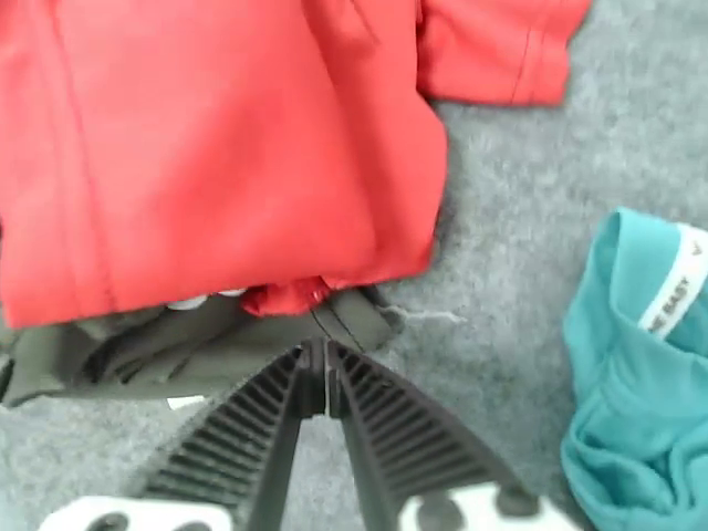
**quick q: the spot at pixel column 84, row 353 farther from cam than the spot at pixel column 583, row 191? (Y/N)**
N

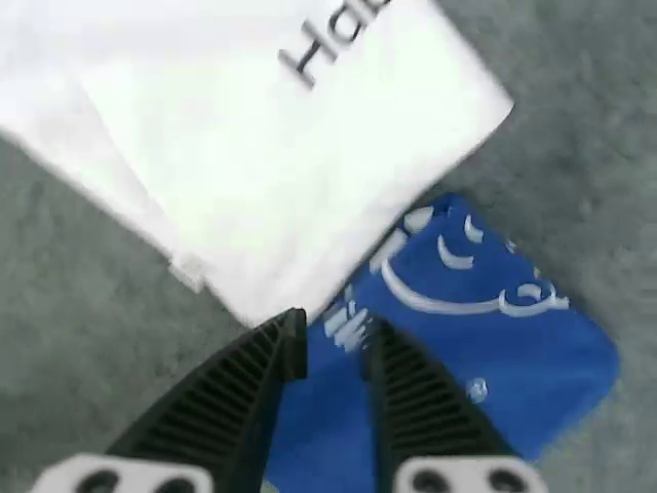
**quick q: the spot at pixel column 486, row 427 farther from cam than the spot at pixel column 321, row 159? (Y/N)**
N

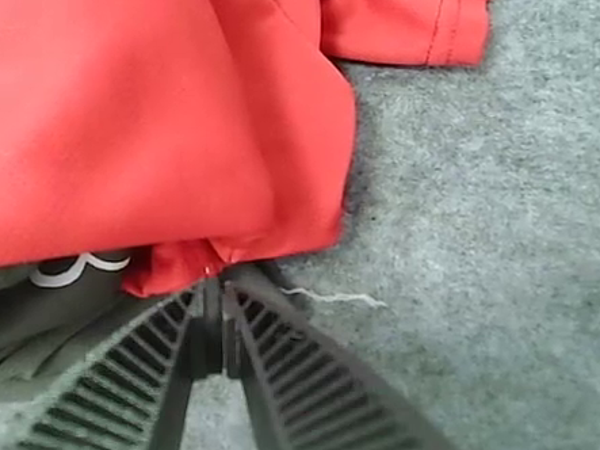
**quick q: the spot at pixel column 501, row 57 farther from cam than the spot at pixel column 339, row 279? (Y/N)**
Y

